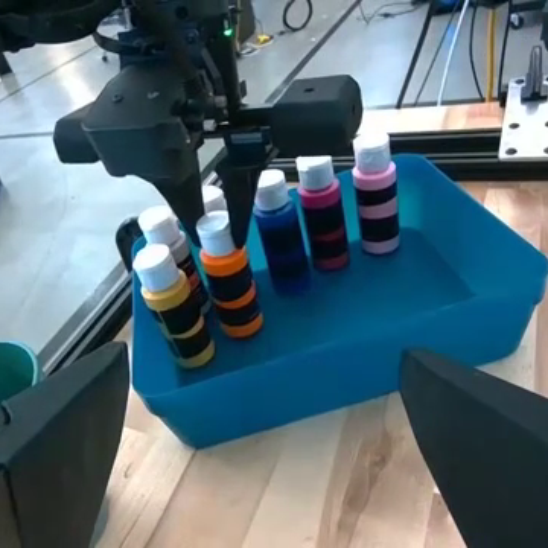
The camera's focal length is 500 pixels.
- How far must you still advance to be level with the blue tray located at <369, 358>?
- 160 millimeters
- Within 50 millimeters, is the end effector aimed at the blue tray located at <369, 358>?
- No
